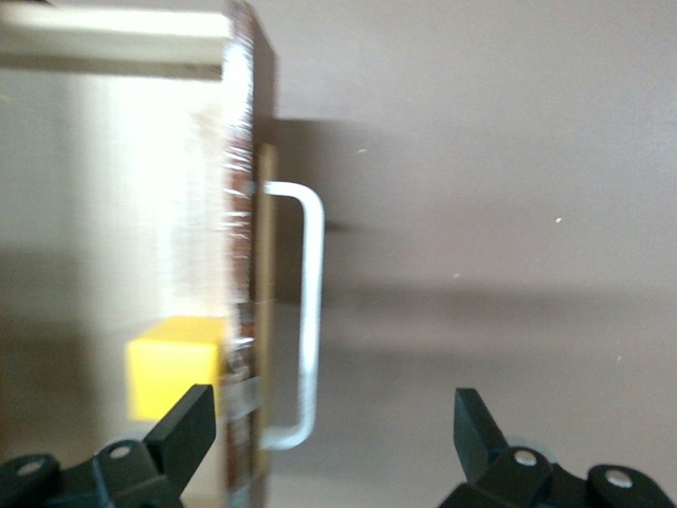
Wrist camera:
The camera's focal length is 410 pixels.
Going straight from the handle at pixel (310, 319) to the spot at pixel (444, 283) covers 7 inches.
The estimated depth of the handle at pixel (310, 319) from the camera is 10 inches.
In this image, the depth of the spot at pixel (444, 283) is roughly 15 inches.
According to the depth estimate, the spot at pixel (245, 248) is 8 inches from the camera.
